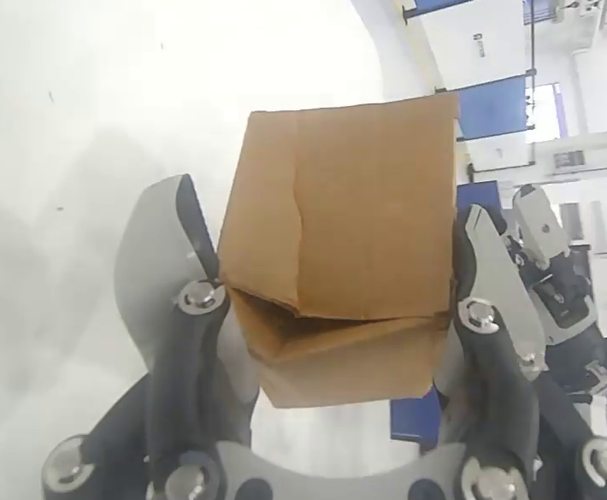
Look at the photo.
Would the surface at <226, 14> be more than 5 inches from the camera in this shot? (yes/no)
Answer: yes
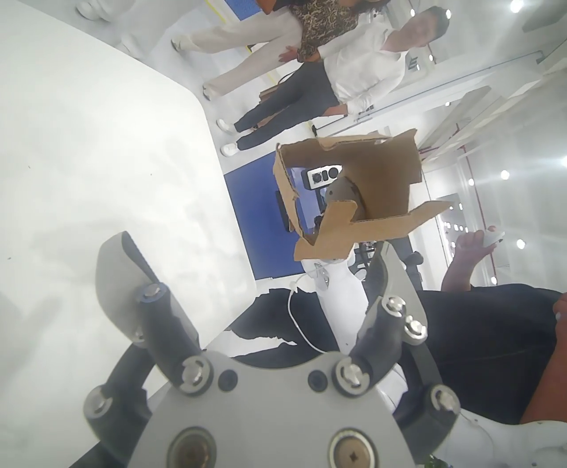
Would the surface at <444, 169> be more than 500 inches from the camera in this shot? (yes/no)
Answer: no
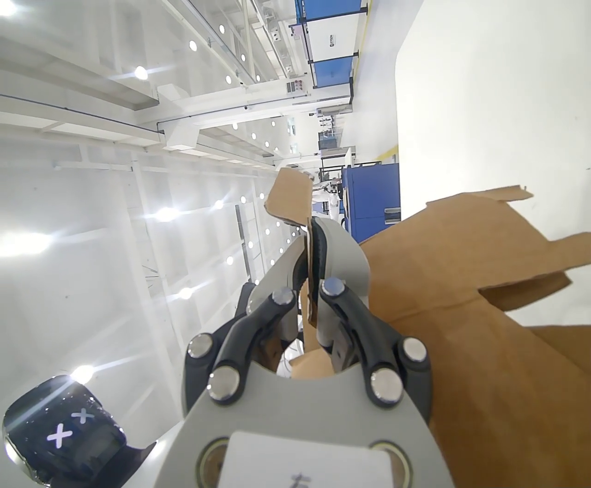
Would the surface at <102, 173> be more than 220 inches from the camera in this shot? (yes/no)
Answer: no
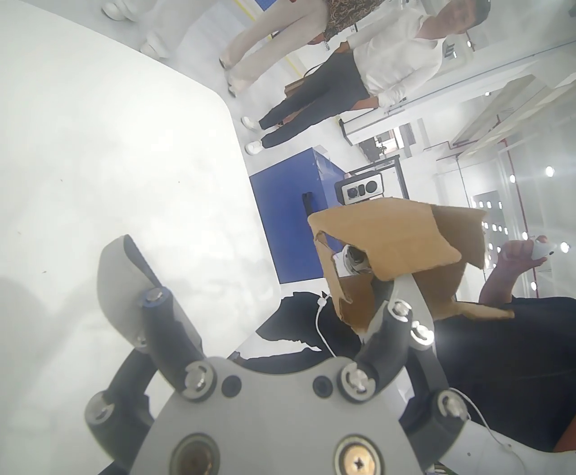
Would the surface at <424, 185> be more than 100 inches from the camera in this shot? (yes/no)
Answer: yes
